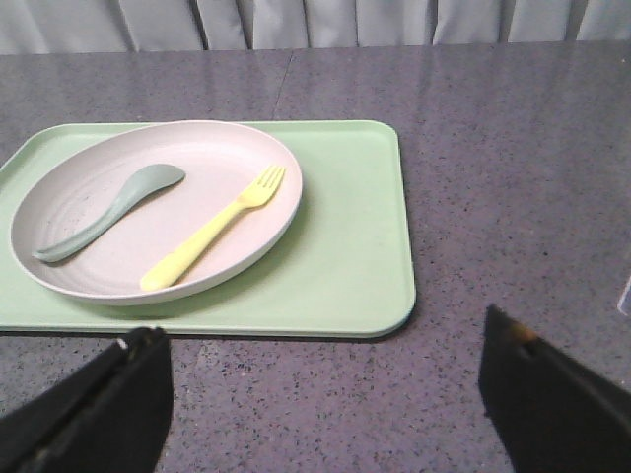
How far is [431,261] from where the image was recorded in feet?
1.170

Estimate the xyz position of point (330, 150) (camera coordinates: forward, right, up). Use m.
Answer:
(0.474, 0.018, 0.073)

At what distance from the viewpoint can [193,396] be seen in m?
0.285

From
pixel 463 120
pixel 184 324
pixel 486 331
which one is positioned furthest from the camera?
pixel 463 120

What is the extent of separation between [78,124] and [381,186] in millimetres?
329

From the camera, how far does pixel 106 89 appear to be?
23.88 inches

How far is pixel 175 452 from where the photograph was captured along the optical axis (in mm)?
262

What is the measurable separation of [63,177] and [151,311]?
6.69 inches

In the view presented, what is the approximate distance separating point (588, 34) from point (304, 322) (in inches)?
23.22

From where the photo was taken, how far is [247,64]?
25.51 inches

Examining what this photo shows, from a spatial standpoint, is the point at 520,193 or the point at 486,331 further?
the point at 520,193

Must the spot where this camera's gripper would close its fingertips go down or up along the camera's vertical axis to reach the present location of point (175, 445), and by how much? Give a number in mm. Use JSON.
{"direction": "down", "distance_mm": 87}

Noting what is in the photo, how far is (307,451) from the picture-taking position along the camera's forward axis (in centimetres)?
25.8

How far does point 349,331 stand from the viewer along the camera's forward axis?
302mm

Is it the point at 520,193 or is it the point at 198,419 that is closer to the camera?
the point at 198,419

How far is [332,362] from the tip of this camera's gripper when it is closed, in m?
0.188

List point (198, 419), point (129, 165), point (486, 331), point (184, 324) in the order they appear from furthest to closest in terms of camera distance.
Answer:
point (129, 165), point (184, 324), point (198, 419), point (486, 331)

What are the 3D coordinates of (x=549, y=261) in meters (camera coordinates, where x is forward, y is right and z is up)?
(0.351, 0.170, -0.026)

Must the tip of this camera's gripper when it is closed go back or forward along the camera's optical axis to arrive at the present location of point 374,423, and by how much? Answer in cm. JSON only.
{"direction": "forward", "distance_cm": 15.1}

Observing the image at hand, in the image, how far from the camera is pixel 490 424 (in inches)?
10.39

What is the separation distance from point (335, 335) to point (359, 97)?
13.30 inches

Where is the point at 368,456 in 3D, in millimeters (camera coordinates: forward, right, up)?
(254, 29, -120)

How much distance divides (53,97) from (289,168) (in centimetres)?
36.5

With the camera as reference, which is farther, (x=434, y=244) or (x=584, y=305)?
(x=434, y=244)

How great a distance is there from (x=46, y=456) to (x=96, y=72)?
67.2 centimetres

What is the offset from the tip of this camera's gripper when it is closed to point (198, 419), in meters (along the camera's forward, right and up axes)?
(0.158, -0.067, -0.077)

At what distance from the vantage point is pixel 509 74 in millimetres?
584
